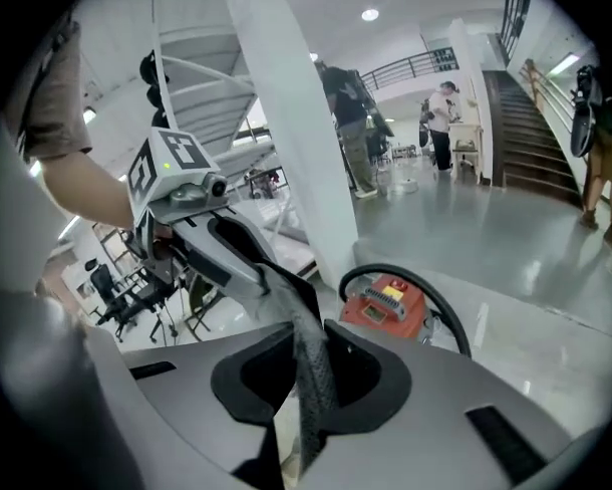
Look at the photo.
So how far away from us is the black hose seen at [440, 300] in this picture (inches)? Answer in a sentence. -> In camera coordinates, the black hose seen at [440, 300] has a depth of 13.1 inches.
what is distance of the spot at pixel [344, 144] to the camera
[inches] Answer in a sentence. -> Relative to the camera, the spot at pixel [344, 144] sits at a depth of 55.1 inches.
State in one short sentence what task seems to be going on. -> Someone seems to be using hand-held grippers to handle a long, grey, textured item.
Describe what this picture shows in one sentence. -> A wide-angle view past grey gripper jaws shows a bright indoor space with a red machine with a black hose on the floor, a second device with a marker cube held by a person at the left, and people and a staircase in the background.
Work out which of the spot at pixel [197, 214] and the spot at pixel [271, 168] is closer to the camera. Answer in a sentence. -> Looking at the spot at pixel [197, 214] and the spot at pixel [271, 168], the camera sits closer to the spot at pixel [197, 214].
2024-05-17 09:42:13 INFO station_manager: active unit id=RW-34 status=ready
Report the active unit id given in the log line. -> The active unit id is RW-34.
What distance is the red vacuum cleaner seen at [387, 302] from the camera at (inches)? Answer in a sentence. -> The red vacuum cleaner seen at [387, 302] sits 13.6 inches from the camera.
